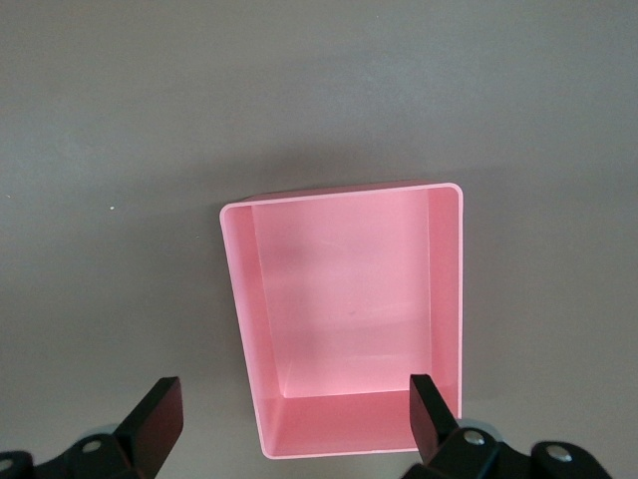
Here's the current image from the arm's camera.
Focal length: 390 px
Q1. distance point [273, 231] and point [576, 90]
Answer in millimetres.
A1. 387

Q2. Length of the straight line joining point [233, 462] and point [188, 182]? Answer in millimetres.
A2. 436

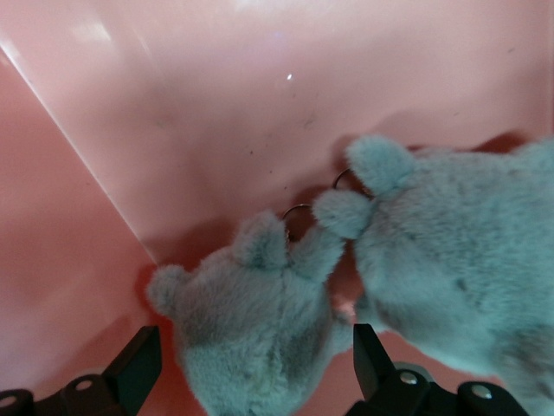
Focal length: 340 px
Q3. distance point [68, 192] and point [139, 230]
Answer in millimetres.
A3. 42

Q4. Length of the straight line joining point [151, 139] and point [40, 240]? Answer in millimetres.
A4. 64

